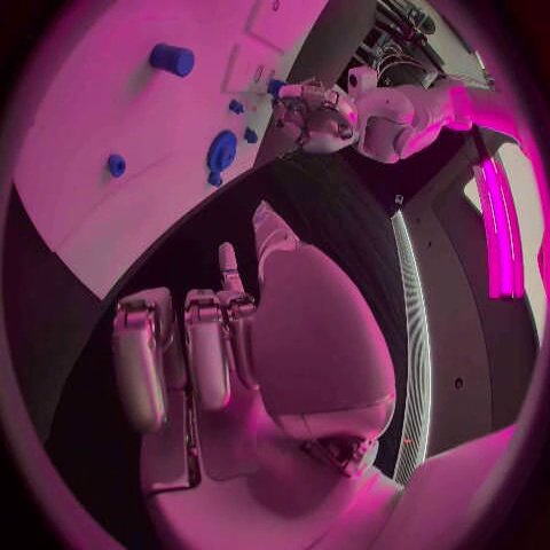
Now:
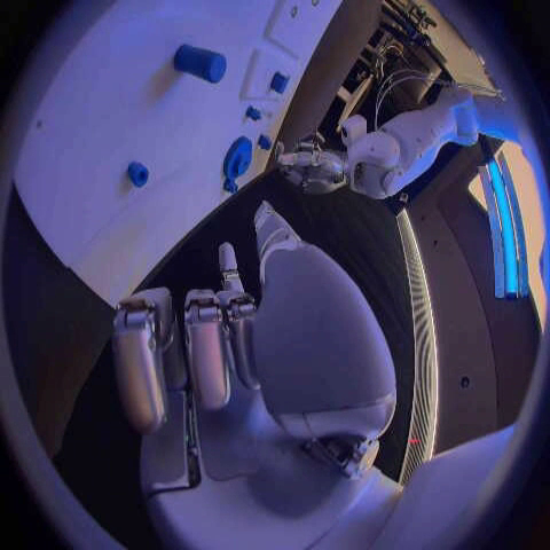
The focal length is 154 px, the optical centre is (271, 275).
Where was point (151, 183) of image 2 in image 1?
[130, 174]
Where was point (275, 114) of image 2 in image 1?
[262, 107]
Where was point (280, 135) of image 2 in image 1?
[269, 129]
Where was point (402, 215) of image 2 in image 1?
[397, 217]
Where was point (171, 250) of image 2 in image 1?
[155, 241]
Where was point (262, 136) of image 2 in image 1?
[249, 130]
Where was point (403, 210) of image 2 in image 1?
[399, 212]
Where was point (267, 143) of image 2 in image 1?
[254, 137]
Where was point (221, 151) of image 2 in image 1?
[203, 145]
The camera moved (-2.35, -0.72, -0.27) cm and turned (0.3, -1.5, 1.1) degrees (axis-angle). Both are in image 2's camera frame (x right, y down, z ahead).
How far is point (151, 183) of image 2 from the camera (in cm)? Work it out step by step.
In image 1: (130, 174)
Lens distortion: too large to triangulate
Estimated depth ≈ 10.5 cm
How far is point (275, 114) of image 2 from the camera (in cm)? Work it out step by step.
In image 1: (262, 107)
Lens distortion: too large to triangulate
Estimated depth ≈ 22.6 cm
